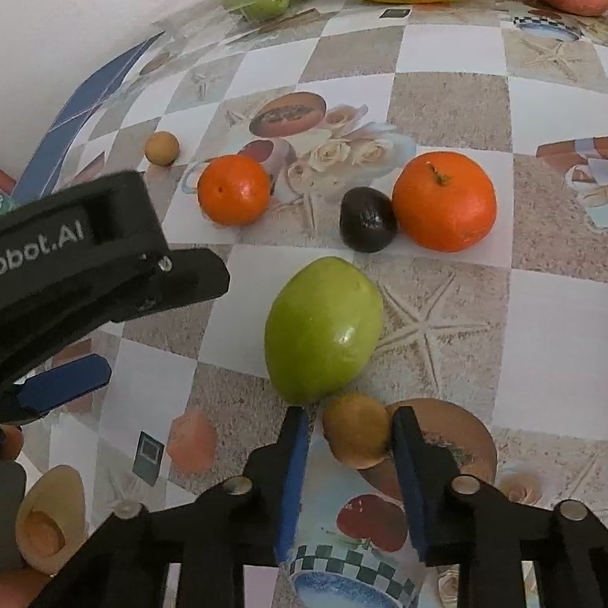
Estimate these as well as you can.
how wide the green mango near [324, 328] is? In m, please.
~0.038 metres

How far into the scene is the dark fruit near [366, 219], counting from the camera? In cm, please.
~13.6 centimetres

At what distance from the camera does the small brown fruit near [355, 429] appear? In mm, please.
~109 millimetres

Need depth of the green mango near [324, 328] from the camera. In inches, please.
~4.5 inches

